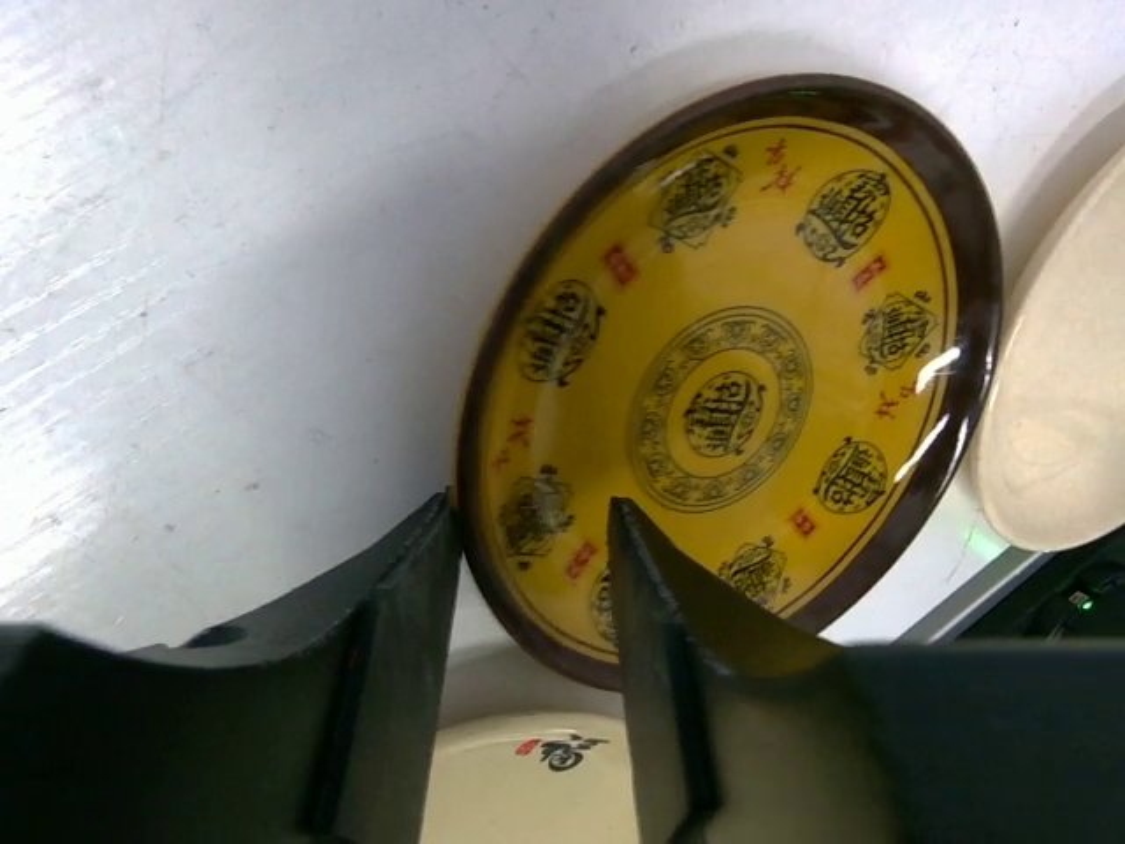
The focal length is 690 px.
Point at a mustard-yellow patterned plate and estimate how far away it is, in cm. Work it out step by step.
Location: (728, 378)
Endpoints: (581, 679), (877, 86)
Span in pixels = sqrt((877 - 581)**2 + (679 - 86)**2) = 663 px
Real span ~ 15.0 cm
Distance from the camera = focal length * real span / span in pixels = 690 * 15.0 / 663 = 15.6 cm
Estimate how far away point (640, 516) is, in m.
0.127
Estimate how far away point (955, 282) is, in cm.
17.4
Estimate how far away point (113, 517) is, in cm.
12.4
